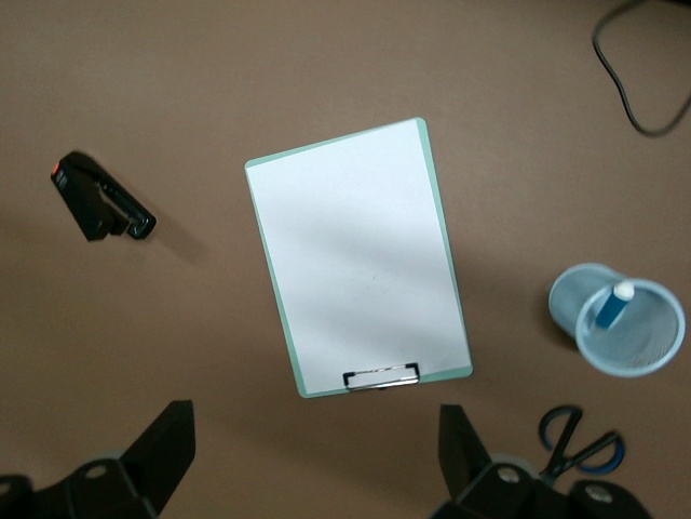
| left/right shift for the blue marker at <611, 308> | 256 millimetres to the right. |
| approach-axis distance from the fingertips to the blue marker at <611, 308> | 217 millimetres. |
